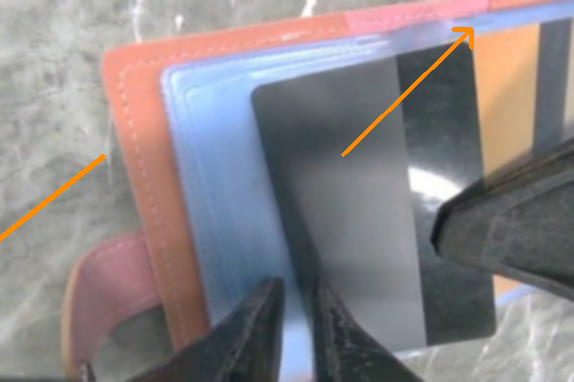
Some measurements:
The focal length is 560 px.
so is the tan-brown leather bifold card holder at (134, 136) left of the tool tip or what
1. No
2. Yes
2. Yes
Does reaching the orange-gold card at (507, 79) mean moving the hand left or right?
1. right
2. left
1. right
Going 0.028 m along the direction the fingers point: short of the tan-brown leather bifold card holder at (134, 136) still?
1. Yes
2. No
2. No
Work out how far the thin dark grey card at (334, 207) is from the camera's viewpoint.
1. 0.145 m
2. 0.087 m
1. 0.145 m
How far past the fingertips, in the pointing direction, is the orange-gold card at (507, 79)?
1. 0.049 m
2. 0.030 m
1. 0.049 m
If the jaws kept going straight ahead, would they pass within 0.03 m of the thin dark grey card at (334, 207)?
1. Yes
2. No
1. Yes
